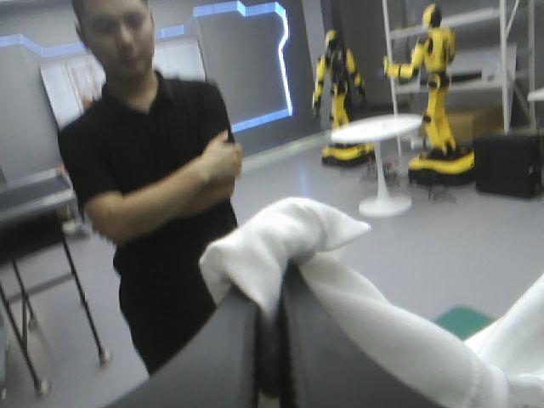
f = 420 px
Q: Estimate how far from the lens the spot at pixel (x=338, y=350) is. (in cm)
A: 7.5 centimetres.
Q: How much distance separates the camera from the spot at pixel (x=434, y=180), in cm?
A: 419.7 centimetres.
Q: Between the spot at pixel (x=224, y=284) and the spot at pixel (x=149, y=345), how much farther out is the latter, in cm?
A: 110.8 centimetres.
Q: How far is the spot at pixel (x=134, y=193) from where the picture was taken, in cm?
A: 106.7 centimetres.
